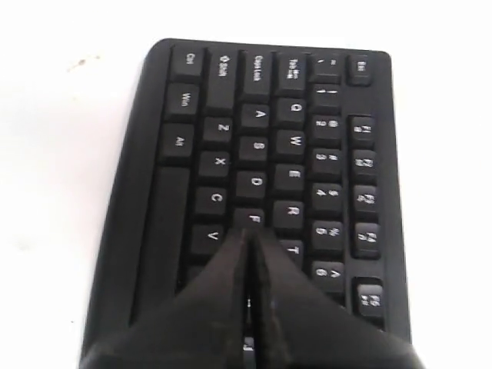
Would you say the end effector should go up or down, in its camera view, to point directly at the keyboard at column 193, row 138? up
Operator check: the keyboard at column 193, row 138 left or right of TCP? left
Tool tip moves 16cm along its heading. Still short of the keyboard at column 193, row 138 afterwards? no
